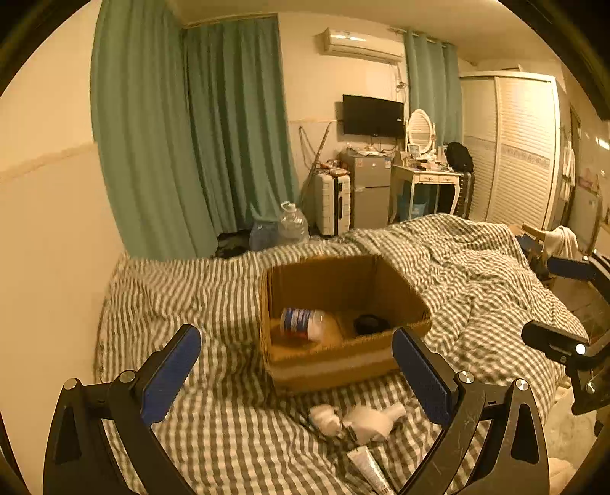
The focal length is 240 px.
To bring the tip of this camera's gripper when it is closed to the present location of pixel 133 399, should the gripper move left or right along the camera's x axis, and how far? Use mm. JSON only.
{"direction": "left", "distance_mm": 54}

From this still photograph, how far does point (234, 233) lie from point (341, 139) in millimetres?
1523

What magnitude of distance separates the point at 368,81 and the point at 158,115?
6.773 feet

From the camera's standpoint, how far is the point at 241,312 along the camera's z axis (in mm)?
563

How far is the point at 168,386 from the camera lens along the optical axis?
73 mm

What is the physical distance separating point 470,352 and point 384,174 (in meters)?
2.048

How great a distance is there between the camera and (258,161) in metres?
2.120

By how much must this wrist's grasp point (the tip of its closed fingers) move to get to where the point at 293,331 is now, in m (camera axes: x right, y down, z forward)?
(-0.004, 0.108, 0.331)

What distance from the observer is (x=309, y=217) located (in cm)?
248.6

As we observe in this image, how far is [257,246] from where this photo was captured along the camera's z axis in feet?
6.803

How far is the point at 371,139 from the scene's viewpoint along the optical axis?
7.157 ft

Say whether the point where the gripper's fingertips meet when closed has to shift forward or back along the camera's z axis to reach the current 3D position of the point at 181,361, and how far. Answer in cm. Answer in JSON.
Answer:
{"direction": "back", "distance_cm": 4.4}

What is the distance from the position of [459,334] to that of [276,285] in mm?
439

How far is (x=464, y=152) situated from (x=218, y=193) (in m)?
2.950

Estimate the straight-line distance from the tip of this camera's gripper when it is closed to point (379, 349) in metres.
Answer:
0.251

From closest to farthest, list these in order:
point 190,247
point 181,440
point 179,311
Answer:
point 181,440 < point 179,311 < point 190,247

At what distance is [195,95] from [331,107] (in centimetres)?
135.6

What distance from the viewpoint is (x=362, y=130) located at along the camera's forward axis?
2.091m

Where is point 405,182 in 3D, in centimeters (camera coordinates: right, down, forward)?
(114.7, -81.7, 214.7)

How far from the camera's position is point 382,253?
0.714 meters

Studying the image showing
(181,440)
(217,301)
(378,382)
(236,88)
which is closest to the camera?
(181,440)

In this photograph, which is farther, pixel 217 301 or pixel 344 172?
pixel 344 172

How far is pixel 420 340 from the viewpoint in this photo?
0.091 m

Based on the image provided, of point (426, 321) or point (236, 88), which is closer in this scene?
point (426, 321)

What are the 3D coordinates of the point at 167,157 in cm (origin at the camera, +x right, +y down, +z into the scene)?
(-83.7, -67.5, 126.5)

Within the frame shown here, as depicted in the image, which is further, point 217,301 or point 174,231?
point 174,231

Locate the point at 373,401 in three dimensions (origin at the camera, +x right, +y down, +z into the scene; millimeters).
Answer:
(144, 260, 360)
